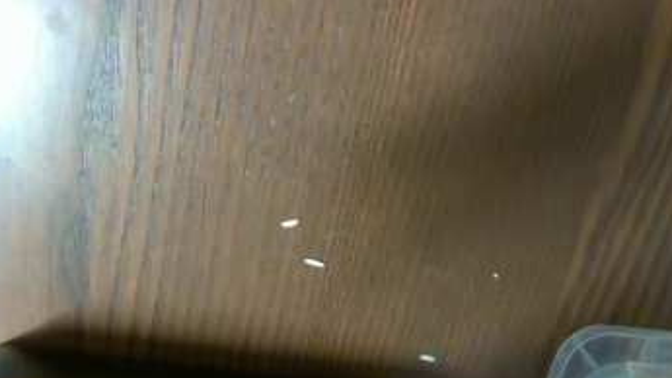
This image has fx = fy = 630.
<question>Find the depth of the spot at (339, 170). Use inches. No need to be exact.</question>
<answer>Approximately 9 in.</answer>
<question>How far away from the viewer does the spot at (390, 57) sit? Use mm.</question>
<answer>Approximately 228 mm.</answer>
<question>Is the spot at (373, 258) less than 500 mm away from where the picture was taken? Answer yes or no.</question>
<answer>Yes.</answer>
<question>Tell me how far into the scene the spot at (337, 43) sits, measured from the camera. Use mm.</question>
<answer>Approximately 224 mm.</answer>
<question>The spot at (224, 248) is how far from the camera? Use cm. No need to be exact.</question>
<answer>Approximately 24 cm.</answer>
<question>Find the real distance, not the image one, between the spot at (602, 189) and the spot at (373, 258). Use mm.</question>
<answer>Approximately 97 mm.</answer>
